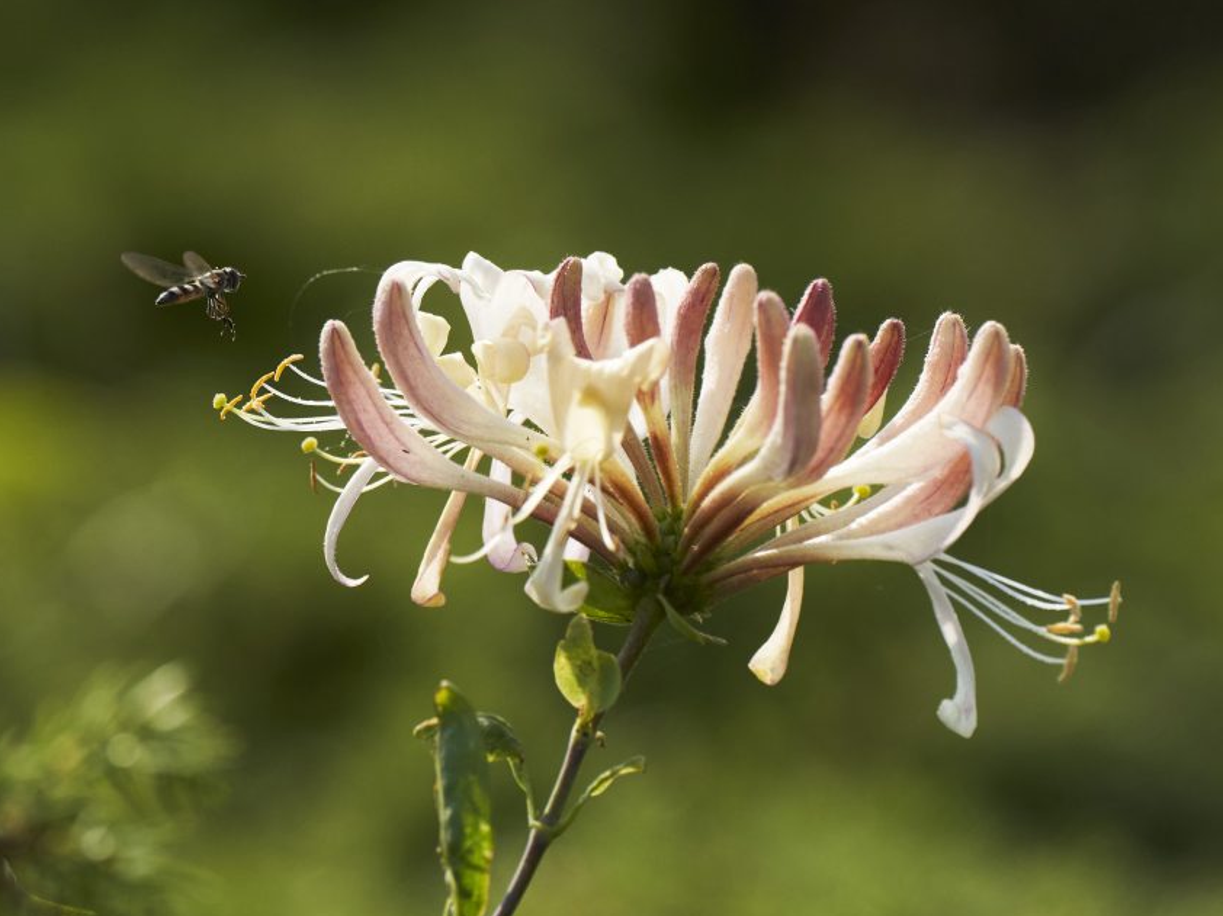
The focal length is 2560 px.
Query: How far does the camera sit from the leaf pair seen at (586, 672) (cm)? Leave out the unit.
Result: 19.8
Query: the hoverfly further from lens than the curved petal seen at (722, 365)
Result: yes
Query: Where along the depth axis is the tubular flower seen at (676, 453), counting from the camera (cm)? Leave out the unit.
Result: 22.4
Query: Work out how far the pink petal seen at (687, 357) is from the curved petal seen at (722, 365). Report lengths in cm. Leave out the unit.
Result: 0.3
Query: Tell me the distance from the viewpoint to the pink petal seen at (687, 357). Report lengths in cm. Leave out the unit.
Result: 22.1
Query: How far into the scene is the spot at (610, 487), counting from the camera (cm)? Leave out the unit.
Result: 21.3
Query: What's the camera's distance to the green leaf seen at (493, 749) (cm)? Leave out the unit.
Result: 19.9
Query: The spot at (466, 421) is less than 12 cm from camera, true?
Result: no
